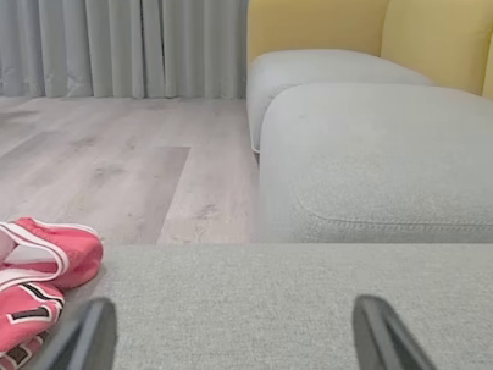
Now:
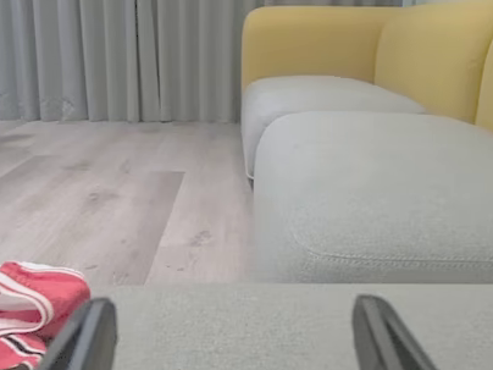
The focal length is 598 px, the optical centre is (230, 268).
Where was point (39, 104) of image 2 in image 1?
[44, 80]
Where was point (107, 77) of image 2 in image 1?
[112, 53]
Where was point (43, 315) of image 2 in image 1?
[59, 266]
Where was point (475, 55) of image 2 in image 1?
[482, 26]
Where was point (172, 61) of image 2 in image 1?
[177, 36]
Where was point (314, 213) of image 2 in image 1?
[319, 179]
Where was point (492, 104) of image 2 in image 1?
out of view
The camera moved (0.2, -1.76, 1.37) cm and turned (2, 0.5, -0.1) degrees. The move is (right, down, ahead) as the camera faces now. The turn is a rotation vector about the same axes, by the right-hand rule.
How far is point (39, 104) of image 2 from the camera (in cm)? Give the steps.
Same point in image 1: (44, 80)
Lens distortion: small
Without the rotation = (44, 80) rotated by (-2, -0.5, 0.1) degrees = (41, 102)
Shift in x = 41 - 39 = 2 px, too small to triangulate
Depth: about 371.3 cm
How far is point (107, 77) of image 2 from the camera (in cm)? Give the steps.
Same point in image 1: (112, 53)
Lens distortion: small
Without the rotation = (112, 53) rotated by (-2, -0.5, 0.1) degrees = (108, 76)
Shift in x = 108 - 107 = 1 px, too small to triangulate
Depth: about 365.1 cm
